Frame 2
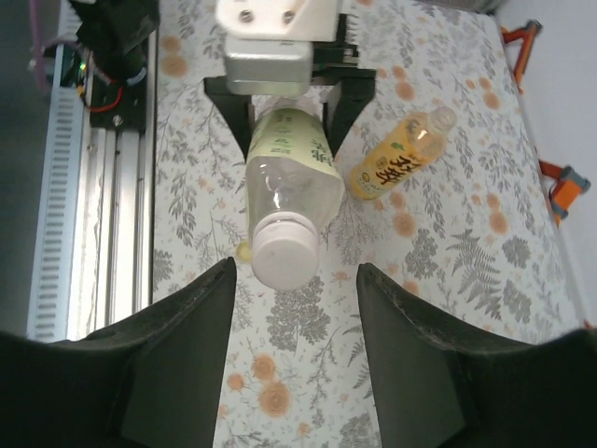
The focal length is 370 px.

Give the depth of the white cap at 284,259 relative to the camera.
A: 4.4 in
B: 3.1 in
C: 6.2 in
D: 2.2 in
C: 6.2 in
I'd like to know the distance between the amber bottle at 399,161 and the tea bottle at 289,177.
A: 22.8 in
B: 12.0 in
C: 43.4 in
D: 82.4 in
B: 12.0 in
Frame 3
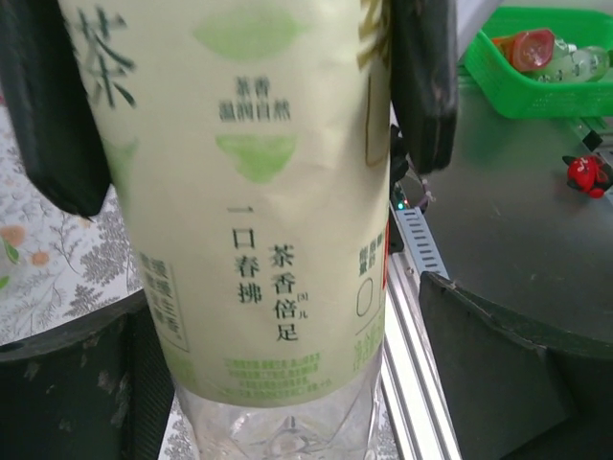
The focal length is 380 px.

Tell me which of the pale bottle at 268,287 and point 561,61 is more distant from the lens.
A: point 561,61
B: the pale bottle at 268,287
A: point 561,61
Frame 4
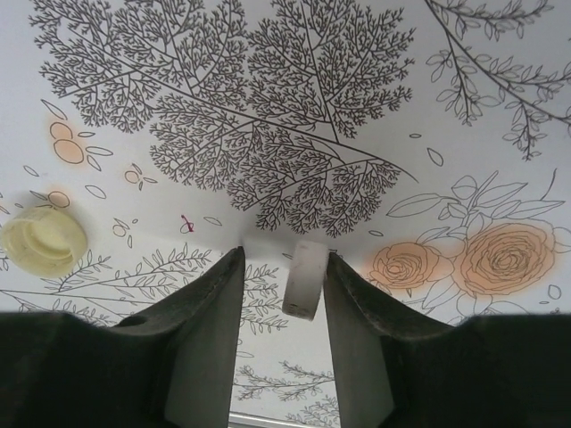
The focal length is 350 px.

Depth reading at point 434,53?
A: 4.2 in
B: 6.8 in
A: 4.2 in
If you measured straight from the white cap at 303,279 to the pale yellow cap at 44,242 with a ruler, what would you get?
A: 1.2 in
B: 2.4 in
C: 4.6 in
C: 4.6 in
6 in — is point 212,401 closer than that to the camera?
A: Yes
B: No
A: Yes
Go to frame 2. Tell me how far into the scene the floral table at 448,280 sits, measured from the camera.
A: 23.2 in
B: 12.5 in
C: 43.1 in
A: 23.2 in
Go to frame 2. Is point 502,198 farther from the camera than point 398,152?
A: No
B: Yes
B: Yes
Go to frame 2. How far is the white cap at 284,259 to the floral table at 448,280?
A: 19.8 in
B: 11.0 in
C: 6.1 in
A: 19.8 in
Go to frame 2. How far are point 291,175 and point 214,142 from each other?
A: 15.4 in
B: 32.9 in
A: 15.4 in
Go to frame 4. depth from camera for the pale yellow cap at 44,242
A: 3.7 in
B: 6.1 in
B: 6.1 in
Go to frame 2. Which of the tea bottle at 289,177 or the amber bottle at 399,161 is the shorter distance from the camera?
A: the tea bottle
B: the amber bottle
A: the tea bottle
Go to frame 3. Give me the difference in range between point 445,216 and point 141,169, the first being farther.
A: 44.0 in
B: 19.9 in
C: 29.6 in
B: 19.9 in
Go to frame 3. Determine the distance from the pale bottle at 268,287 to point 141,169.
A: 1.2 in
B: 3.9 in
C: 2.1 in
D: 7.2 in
A: 1.2 in
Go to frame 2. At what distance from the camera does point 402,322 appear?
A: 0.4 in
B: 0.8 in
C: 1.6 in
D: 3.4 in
D: 3.4 in
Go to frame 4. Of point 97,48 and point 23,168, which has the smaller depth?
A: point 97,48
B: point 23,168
A: point 97,48
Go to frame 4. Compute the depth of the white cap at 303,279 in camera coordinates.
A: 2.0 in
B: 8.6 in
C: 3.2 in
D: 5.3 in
D: 5.3 in
